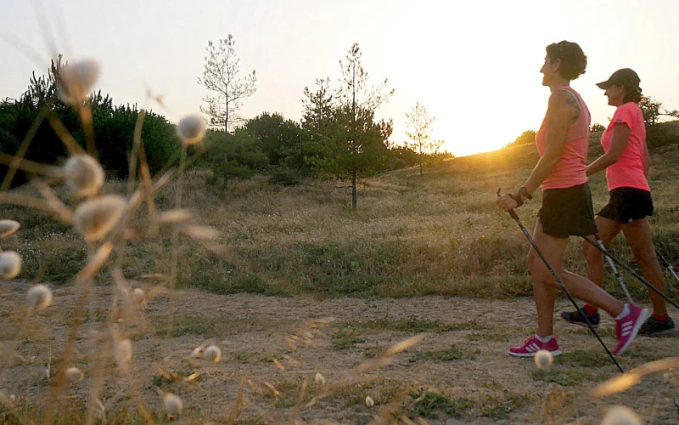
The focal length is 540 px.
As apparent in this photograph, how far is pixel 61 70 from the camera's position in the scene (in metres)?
1.50

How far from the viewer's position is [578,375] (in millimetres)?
3555

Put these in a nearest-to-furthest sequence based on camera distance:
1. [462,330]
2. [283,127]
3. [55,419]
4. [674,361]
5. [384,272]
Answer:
[674,361] < [55,419] < [462,330] < [384,272] < [283,127]

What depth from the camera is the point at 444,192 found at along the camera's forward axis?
2686 cm

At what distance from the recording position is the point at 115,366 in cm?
412

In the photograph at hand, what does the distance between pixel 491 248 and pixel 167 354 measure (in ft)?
17.6

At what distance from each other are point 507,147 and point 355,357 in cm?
4490

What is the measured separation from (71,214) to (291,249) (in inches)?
346

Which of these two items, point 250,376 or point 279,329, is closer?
point 250,376

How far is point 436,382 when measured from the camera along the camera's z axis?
364 centimetres

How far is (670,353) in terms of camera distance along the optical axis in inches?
161

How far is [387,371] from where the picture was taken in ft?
12.8

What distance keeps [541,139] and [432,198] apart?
19.9 meters

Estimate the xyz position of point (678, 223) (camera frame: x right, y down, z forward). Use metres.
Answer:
(6.14, 0.19, 9.69)

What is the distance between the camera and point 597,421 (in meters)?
2.79

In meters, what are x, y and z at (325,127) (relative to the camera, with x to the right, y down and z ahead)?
(-0.64, -3.86, 24.45)

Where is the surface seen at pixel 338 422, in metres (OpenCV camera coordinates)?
(-0.01, 1.16, 2.97)

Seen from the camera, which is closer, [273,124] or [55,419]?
[55,419]

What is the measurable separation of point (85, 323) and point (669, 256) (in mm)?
7616

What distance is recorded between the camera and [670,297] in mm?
6004

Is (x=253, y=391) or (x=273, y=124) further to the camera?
(x=273, y=124)

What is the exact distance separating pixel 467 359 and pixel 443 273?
3589 mm

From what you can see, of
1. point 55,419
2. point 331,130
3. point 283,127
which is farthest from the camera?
point 283,127
